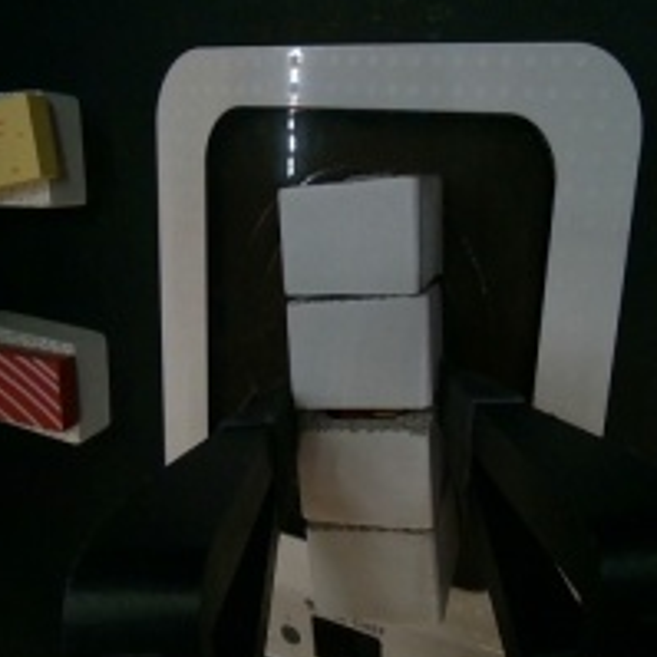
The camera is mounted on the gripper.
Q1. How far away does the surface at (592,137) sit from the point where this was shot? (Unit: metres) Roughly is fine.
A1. 0.14m

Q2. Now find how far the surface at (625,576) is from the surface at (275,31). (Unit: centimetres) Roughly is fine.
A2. 18cm

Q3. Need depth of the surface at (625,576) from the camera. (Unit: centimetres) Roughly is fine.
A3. 7cm

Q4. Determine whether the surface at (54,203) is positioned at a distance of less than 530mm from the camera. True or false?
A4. true

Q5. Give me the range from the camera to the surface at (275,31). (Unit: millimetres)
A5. 195mm

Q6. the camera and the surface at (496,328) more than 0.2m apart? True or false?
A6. false

